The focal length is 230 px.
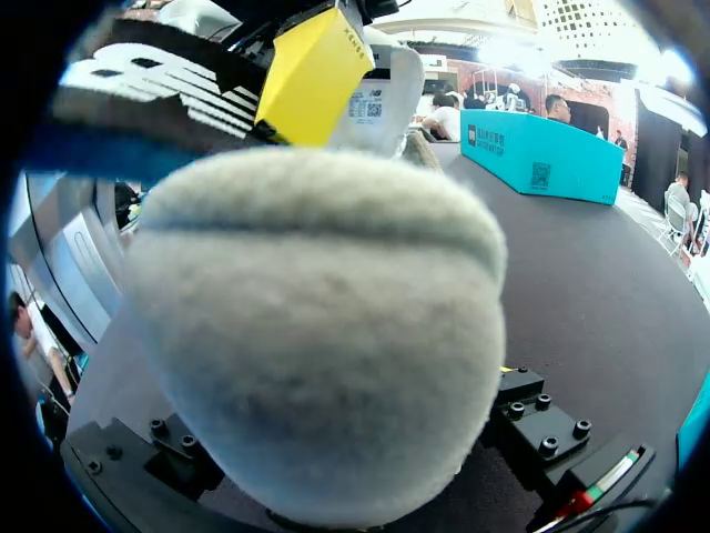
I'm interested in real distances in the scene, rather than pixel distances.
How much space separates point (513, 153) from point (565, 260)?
241 mm

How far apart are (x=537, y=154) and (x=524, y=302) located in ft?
0.946

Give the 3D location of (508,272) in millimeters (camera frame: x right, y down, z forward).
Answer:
(120, 0, 180)

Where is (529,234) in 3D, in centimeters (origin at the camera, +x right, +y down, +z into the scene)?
(18.3, -4.4, 22.3)

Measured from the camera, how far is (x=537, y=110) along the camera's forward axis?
3234mm

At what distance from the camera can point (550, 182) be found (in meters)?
0.294

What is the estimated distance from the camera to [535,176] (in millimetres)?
294

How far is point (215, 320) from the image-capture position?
0.034 m

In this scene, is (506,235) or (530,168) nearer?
(506,235)

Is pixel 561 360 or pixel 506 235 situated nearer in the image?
pixel 561 360

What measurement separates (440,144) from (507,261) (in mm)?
730

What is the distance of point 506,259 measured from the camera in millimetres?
194

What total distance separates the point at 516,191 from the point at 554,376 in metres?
0.340

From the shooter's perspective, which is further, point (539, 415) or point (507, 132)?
point (507, 132)

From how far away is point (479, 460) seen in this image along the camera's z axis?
0.254ft

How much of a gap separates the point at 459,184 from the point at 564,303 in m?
0.283

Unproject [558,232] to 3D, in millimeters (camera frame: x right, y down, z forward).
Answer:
(237, -51, 223)

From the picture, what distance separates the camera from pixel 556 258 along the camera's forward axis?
186 millimetres

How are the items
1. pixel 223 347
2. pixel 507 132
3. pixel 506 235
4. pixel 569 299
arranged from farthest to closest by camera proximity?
pixel 507 132, pixel 506 235, pixel 569 299, pixel 223 347

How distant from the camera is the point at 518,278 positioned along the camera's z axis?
0.173 meters

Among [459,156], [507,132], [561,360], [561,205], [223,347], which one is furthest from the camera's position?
[459,156]

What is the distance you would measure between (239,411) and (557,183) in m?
0.477

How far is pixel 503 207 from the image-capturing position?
28.4cm
